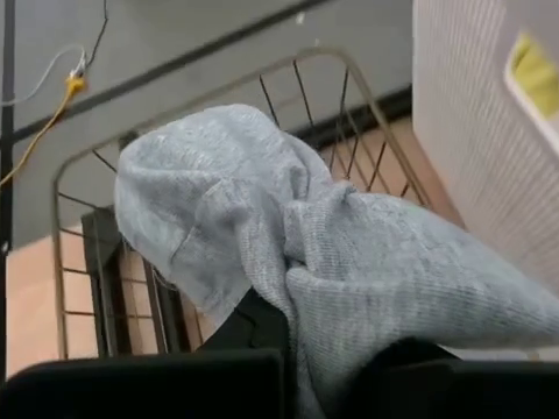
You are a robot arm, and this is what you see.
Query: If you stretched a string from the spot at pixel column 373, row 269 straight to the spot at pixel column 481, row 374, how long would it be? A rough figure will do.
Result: Approx. 5 cm.
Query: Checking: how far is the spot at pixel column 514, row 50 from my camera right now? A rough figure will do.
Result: Approx. 15 cm.
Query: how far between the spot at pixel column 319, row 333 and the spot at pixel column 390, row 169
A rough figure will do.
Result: Approx. 29 cm.
